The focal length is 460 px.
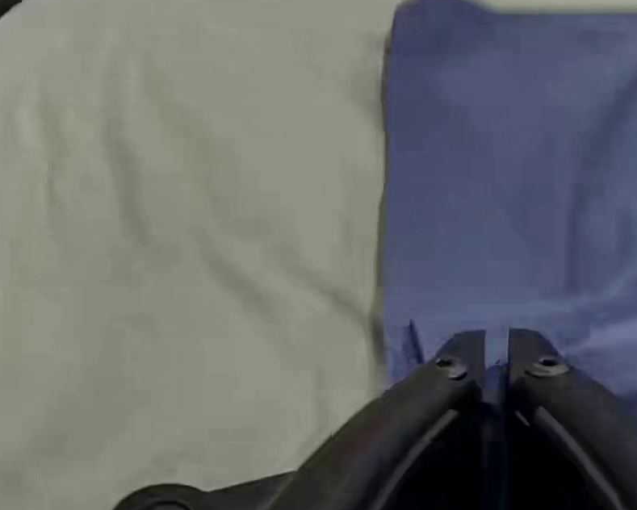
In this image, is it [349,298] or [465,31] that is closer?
[349,298]

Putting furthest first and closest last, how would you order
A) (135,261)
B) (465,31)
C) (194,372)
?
(465,31)
(135,261)
(194,372)

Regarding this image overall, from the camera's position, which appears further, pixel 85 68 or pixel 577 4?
pixel 85 68

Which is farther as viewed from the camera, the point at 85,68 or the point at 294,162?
the point at 85,68

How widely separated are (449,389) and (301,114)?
23.4cm

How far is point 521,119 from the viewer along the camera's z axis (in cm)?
24.0

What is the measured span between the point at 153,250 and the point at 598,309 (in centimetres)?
22.2

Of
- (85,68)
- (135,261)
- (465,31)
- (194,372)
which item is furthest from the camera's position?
(85,68)

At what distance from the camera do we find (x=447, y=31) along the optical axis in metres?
0.295

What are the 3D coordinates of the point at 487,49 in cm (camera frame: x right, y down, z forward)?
(11.5, -14.5, 28.7)

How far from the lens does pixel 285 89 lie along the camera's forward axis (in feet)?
1.021

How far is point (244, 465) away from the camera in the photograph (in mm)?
179

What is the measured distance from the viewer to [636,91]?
22.9cm

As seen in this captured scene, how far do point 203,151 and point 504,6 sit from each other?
0.272 metres

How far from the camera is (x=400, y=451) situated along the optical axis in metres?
0.080

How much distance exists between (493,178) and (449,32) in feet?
0.469

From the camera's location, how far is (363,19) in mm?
351

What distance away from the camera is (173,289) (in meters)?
0.235

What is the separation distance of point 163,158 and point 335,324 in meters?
0.169

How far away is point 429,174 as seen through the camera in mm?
234

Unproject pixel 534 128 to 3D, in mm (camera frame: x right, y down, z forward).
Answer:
(122, -70, 234)

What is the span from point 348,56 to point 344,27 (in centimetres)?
4.9

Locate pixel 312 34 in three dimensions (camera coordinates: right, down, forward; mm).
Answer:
(-12, -177, 351)
